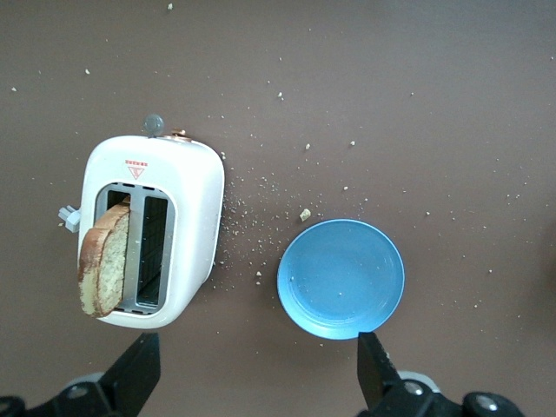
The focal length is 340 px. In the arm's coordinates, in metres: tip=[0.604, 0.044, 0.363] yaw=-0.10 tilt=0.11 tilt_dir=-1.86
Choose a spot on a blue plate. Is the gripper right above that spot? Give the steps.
Blue plate: at (340, 278)
Spot straight below the gripper: (278, 206)
Offset right in the image ≈ 0.096 m
Offset up in the image ≈ -0.118 m
Image right, in the arm's axes = (cos(yaw), sin(yaw)) = (cos(-0.10), sin(-0.10)) = (0.995, -0.100)
Image up, in the arm's axes = (-sin(yaw), cos(yaw)) = (0.100, 0.995)
Move = offset right × image right + offset up × image up = 0.096 × (0.995, -0.100) + (-0.118) × (0.100, 0.995) = (0.084, -0.127) m
New position = tip + move = (0.604, 0.044) + (0.084, -0.127) = (0.688, -0.083) m
Distance to move = √(0.084² + (-0.127)²) = 0.152 m
Lined up (within 0.02 m)? 0.152 ≥ 0.02, so no
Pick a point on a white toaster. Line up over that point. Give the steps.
White toaster: at (187, 200)
Spot straight below the gripper: (278, 206)
Offset right in the image ≈ -0.095 m
Offset up in the image ≈ 0.037 m
Image right, in the arm's axes = (cos(yaw), sin(yaw)) = (cos(-0.10), sin(-0.10)) = (0.995, -0.100)
Image up, in the arm's axes = (-sin(yaw), cos(yaw)) = (0.100, 0.995)
Move = offset right × image right + offset up × image up = -0.095 × (0.995, -0.100) + 0.037 × (0.100, 0.995) = (-0.091, 0.046) m
New position = tip + move = (0.604, 0.044) + (-0.091, 0.046) = (0.513, 0.090) m
Distance to move = √((-0.091)² + 0.046²) = 0.102 m
Already lined up (within 0.02 m)? 0.102 ≥ 0.02, so no
